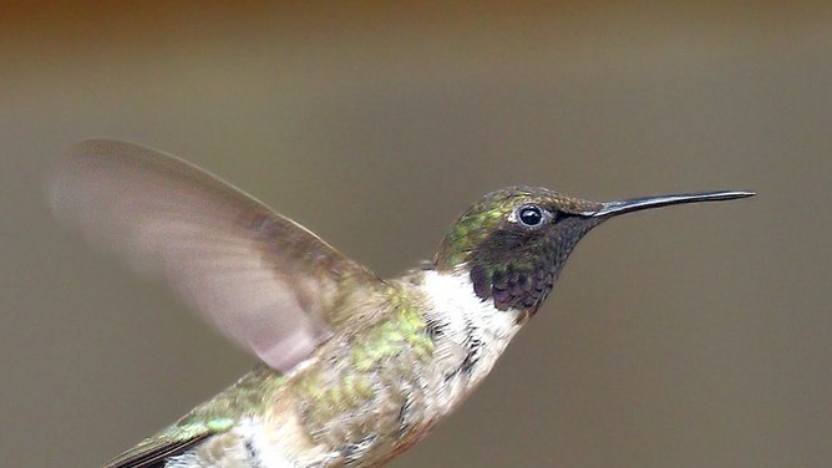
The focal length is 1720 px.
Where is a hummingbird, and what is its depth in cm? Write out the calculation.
Position in the image: (313, 319)
Endpoints: (64, 219), (751, 194)
Span in pixels = sqrt((751 - 64)^2 + (219 - 194)^2) = 687 px
Physical span: about 7.9 cm
Depth = focal length * physical span / span in pixels = 1720 * 7.9 / 687 = 19.8 cm
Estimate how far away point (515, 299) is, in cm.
19.8
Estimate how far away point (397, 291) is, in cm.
20.5
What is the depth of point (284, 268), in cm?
19.6
